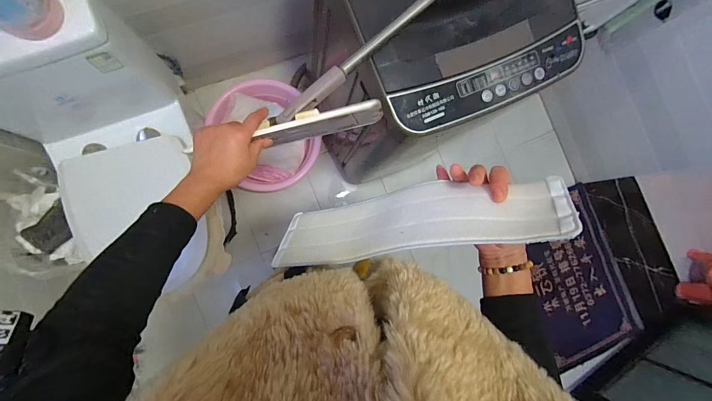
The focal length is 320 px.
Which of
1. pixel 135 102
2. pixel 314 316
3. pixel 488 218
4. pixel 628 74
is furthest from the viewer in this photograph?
pixel 628 74

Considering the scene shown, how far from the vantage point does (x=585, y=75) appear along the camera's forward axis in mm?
1284

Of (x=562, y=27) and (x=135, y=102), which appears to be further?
(x=135, y=102)

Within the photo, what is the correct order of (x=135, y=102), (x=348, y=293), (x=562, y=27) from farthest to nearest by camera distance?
(x=135, y=102)
(x=562, y=27)
(x=348, y=293)

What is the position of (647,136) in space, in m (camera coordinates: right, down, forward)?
(1.088, -0.239, 1.192)

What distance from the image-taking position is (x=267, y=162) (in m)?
1.237

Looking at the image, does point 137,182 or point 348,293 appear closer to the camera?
point 348,293

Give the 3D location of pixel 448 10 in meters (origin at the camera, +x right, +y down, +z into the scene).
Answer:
(0.184, -0.377, 0.633)

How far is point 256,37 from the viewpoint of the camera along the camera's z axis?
1.189 meters

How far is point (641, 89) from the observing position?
44.27 inches

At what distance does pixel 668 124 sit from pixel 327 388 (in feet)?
4.788

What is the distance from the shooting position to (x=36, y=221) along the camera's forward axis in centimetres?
92.6

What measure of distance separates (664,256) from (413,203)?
1.857 m

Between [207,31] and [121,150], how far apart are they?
0.485 meters

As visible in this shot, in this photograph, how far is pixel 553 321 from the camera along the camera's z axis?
1.477 meters

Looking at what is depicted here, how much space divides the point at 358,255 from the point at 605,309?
1637 mm

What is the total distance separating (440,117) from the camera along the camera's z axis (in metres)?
0.616

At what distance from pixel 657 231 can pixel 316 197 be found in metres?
1.681

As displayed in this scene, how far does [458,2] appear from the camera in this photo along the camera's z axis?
630mm

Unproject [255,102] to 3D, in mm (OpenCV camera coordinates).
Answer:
(-384, -372, 1213)

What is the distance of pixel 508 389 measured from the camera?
24.2cm

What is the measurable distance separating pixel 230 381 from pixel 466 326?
0.641 ft

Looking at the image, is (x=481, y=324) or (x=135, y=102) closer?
(x=481, y=324)
